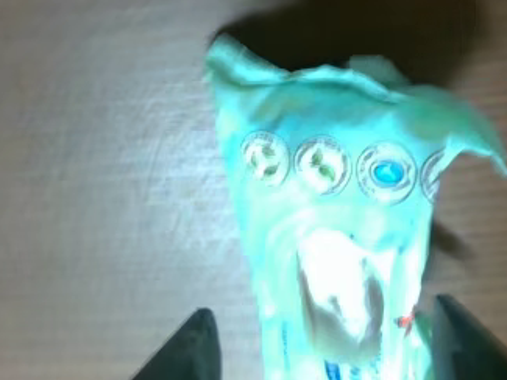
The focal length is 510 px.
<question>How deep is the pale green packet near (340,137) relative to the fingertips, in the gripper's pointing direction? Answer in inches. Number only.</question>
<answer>0.7</answer>
